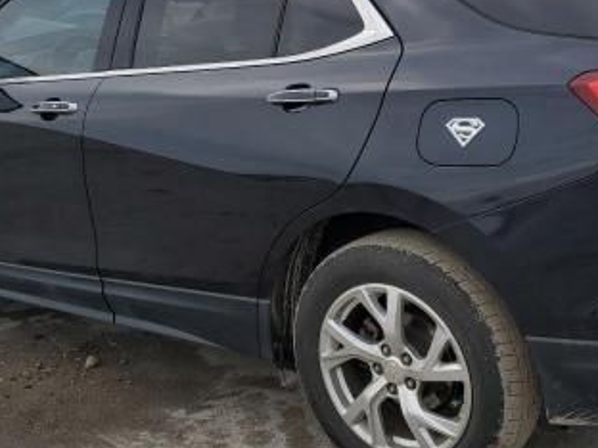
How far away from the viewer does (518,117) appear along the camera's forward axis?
264cm

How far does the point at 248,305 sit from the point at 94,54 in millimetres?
1136

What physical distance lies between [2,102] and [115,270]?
0.88m

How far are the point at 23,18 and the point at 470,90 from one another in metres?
2.18

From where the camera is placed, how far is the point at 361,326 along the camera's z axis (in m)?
3.14

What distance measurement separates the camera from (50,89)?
3851mm

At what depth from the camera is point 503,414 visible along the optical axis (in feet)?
9.16

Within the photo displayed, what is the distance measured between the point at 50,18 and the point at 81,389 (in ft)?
4.83

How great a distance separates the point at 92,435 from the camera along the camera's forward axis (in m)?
3.65

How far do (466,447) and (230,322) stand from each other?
94 centimetres

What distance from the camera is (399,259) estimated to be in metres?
2.89

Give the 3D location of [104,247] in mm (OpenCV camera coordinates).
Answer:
(-706, 86, 3731)

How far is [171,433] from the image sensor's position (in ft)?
11.9

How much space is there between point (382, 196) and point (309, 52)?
55 centimetres

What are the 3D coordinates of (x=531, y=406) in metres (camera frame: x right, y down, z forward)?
(0.65, 0.51, 2.84)

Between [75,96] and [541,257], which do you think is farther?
[75,96]

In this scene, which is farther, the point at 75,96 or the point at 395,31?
the point at 75,96

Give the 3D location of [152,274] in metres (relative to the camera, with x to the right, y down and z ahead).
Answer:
(-0.52, 0.18, 3.61)

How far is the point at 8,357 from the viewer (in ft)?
14.6

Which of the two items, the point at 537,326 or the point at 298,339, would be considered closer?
the point at 537,326

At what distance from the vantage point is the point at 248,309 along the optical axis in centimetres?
337
